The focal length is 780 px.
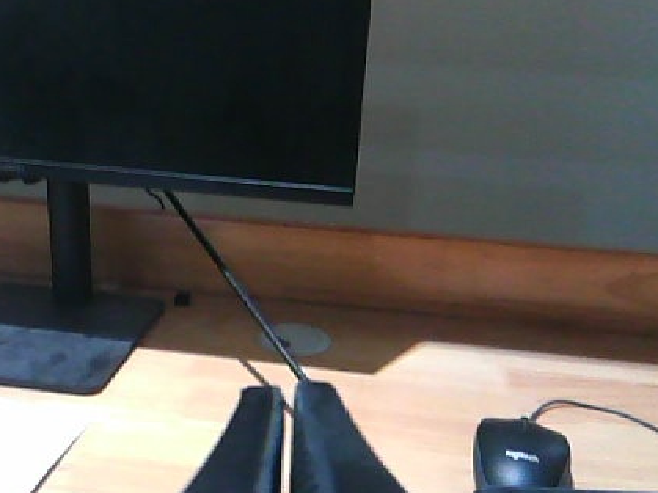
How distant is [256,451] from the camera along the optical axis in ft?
0.307

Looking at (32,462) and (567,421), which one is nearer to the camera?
(32,462)

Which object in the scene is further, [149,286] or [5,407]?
[149,286]

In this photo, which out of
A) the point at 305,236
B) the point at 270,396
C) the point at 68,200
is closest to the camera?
the point at 270,396

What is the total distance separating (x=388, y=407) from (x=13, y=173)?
1.121 ft

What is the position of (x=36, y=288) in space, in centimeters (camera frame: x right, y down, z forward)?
(-28.9, 4.1, 75.8)

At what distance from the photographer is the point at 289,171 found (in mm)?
565

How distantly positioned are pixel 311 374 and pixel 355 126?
0.705 feet

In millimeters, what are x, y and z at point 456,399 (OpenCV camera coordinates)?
(100, 121, 622)

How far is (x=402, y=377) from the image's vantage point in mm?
649

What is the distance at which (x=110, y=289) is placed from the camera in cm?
78.5

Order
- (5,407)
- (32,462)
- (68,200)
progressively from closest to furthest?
1. (32,462)
2. (5,407)
3. (68,200)

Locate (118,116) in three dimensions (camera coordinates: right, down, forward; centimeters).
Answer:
(-15.6, -9.6, 57.0)

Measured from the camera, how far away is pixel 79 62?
1.845 ft

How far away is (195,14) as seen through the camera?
544mm

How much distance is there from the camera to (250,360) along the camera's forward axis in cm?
66.1

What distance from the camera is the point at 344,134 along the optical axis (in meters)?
0.554

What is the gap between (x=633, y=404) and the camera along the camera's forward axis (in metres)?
0.637

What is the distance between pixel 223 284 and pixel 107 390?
0.213 meters

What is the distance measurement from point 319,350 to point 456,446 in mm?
165

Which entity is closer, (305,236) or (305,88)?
(305,88)

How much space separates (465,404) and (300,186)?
0.217m

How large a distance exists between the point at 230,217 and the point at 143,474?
0.326 meters
